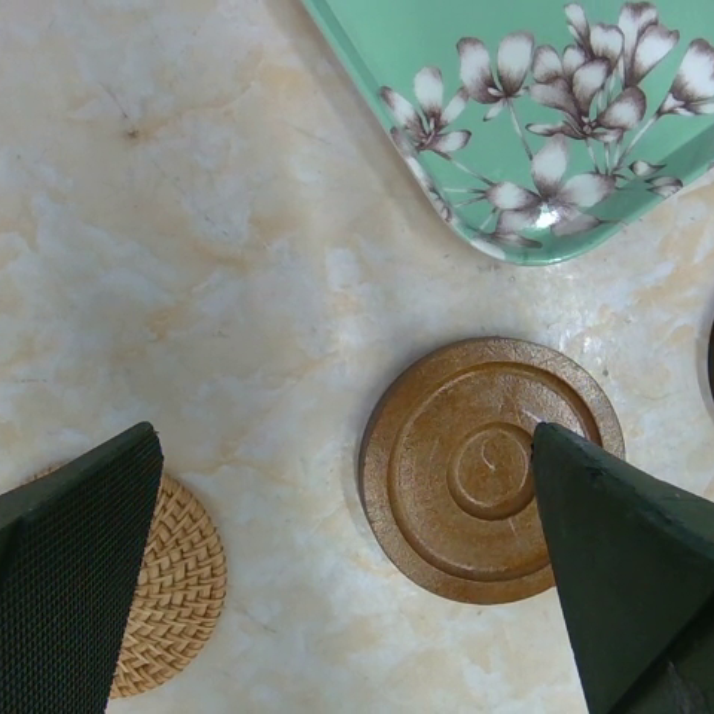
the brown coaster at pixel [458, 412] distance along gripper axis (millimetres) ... 67
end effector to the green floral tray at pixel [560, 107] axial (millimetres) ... 157
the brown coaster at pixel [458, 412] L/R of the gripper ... right
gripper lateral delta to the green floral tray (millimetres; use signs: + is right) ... 85
